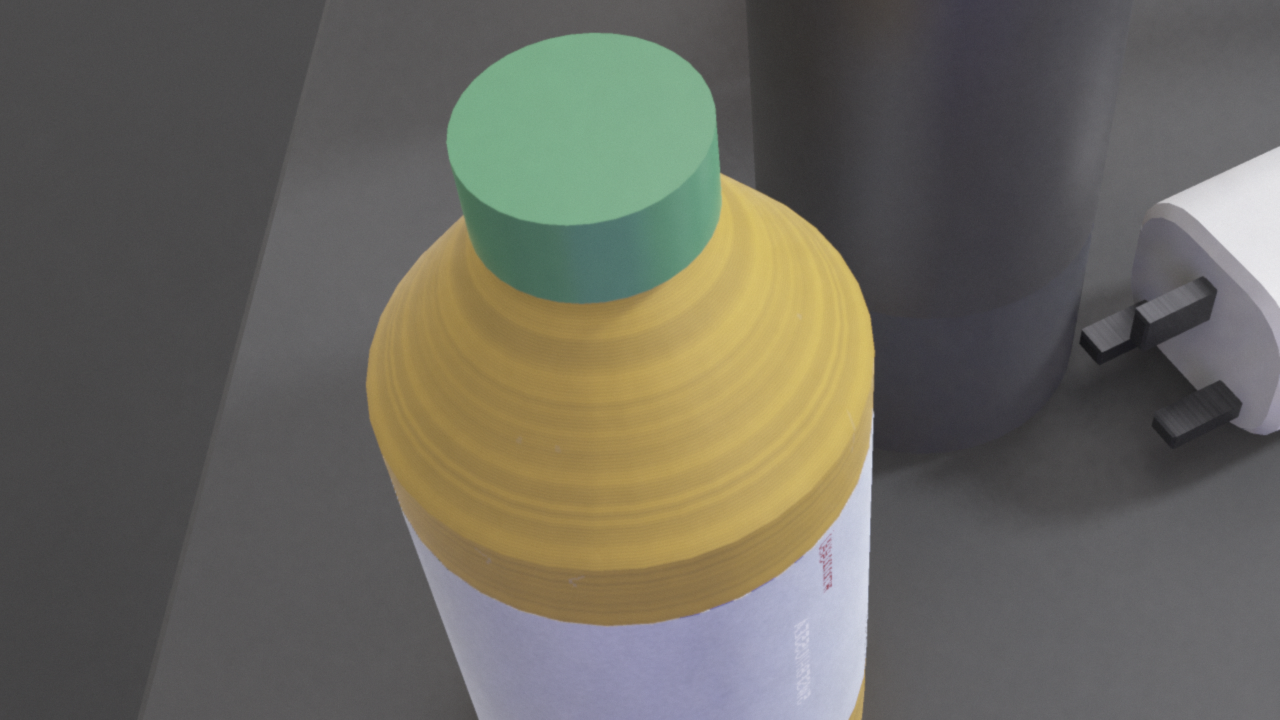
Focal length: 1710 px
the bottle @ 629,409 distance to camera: 196 millimetres
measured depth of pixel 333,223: 368 millimetres
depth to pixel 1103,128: 271 millimetres
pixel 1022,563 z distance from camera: 302 millimetres
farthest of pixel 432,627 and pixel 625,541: Pixel 432,627
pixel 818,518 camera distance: 212 millimetres
